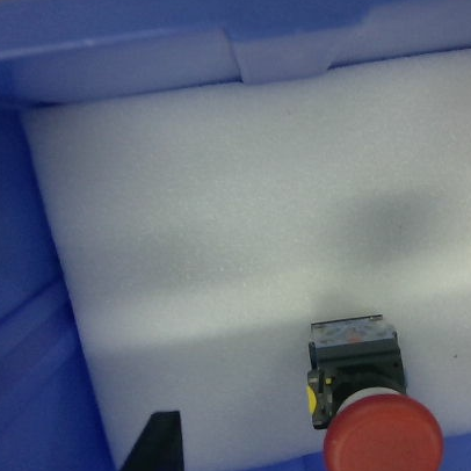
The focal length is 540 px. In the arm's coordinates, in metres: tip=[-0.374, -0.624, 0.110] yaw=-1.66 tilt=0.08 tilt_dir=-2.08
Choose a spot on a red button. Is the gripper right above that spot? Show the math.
Red button: at (383, 451)
Going straight down, the gripper lands at: (324, 362)
Error right in the image ≈ 0.014 m
Error up in the image ≈ -0.014 m
Image right, in the arm's axes = (cos(yaw), sin(yaw)) = (cos(-1.66), sin(-1.66)) = (-0.089, -0.996)
Image up, in the arm's axes = (-sin(yaw), cos(yaw)) = (0.996, -0.089)
Move = error right * image right + error up * image up = 0.014 * (-0.089, -0.996) + (-0.014) * (0.996, -0.089) = (-0.015, -0.013) m
Target = tip + move = (-0.374, -0.624) + (-0.015, -0.013) = (-0.389, -0.637) m
Length of the move = sqrt((-0.015)^2 + (-0.013)^2) = 0.01985 m
Lined up (within 0.02 m)? 0.01985 < 0.02, so yes
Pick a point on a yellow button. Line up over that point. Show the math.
Yellow button: at (311, 393)
Going straight down, the gripper lands at: (324, 362)
Error right in the image ≈ -0.005 m
Error up in the image ≈ -0.010 m
Image right, in the arm's axes = (cos(yaw), sin(yaw)) = (cos(-1.66), sin(-1.66)) = (-0.089, -0.996)
Image up, in the arm's axes = (-sin(yaw), cos(yaw)) = (0.996, -0.089)
Move = error right * image right + error up * image up = -0.005 * (-0.089, -0.996) + (-0.010) * (0.996, -0.089) = (-0.010, 0.006) m
Target = tip + move = (-0.374, -0.624) + (-0.010, 0.006) = (-0.384, -0.618) m
Length of the move = sqrt((-0.010)^2 + 0.006^2) = 0.012 m
Lined up before the move (within 0.02 m)? 0.012 < 0.02, so yes
